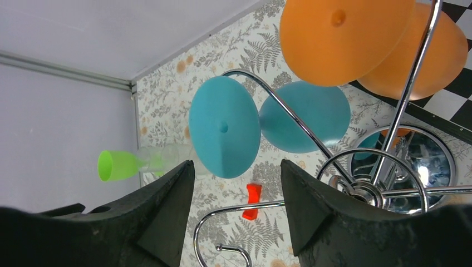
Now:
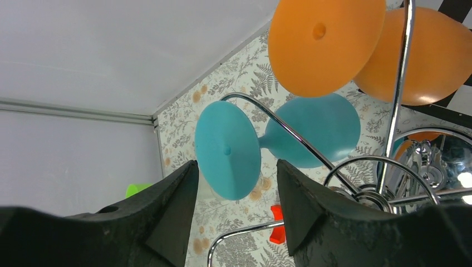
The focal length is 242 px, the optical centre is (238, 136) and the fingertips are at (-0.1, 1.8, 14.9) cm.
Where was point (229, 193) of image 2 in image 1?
[219, 172]
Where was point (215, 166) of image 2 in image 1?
[208, 143]
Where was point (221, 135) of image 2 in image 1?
[219, 111]
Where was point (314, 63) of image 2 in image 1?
[326, 50]
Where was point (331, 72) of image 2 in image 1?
[342, 61]
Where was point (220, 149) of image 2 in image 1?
[216, 126]
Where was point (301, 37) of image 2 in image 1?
[318, 22]
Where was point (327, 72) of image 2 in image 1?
[337, 60]
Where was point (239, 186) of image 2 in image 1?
[231, 165]
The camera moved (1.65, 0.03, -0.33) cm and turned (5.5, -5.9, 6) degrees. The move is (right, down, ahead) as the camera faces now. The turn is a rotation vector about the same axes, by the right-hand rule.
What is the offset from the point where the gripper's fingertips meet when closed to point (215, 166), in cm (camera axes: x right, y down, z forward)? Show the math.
In image 1: (208, 143)
Lens distortion: small
Corrected for the turn = (208, 143) rotated by (-5.5, 5.9, -6) degrees = (235, 168)
Disparity in x = 235 - 215 = 20 px
Pixels from centre = 235 - 238 = -3 px
Depth = (focal length · move right - pixels from centre · move ahead) / disparity = (242 · 1.65 - (-3) · (-0.33)) / 20 = (399.3 - 0.99) / 20 = 398.31 / 20 = 19.9 cm
Right of the camera = (x - centre x) · depth / focal length = (215 - 238) · 19.9 / 242 = -1.9 cm
Down from the camera = (y - centre y) · depth / focal length = (166 - 136) · 19.9 / 242 = 2.5 cm
Offset = (right, down, depth) - fingertips = (-1.9, 2.5, 19.9) - (-0.1, 1.8, 14.9) = (-1.8, 0.7, 5.0) cm
Between the fingers? no
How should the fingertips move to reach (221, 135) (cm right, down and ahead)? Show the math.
In image 1: (219, 111)
Lens distortion: small
Corrected for the turn = (219, 111) rotated by (-5.5, 5.9, -6) degrees = (243, 135)
Disparity in x = 243 - 221 = 22 px
Pixels from centre = 243 - 238 = 5 px
Depth = (focal length · move right - pixels from centre · move ahead) / disparity = (242 · 1.65 - 5 · (-0.33)) / 22 = (399.3 - (-1.65)) / 22 = 400.95 / 22 = 18.2 cm
Right of the camera = (x - centre x) · depth / focal length = (221 - 238) · 18.2 / 242 = -1.3 cm
Down from the camera = (y - centre y) · depth / focal length = (135 - 136) · 18.2 / 242 = -0.1 cm
Offset = (right, down, depth) - fingertips = (-1.3, -0.1, 18.2) - (-0.1, 1.8, 14.9) = (-1.2, -1.9, 3.3) cm
Between the fingers? no
